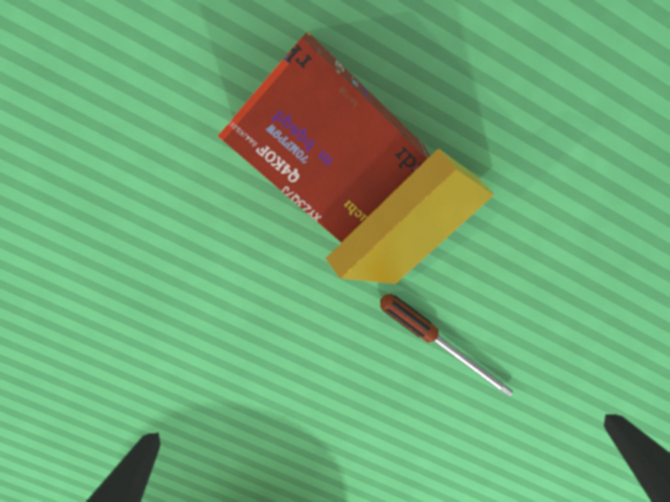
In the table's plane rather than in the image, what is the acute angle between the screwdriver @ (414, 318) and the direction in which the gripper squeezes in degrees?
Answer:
around 41 deg
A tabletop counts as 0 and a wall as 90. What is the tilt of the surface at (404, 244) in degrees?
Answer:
around 50 deg
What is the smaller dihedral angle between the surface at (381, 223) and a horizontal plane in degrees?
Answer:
around 40 deg
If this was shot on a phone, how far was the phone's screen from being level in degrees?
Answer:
around 24 deg
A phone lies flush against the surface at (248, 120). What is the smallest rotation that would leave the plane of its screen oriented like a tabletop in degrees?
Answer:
around 0 deg
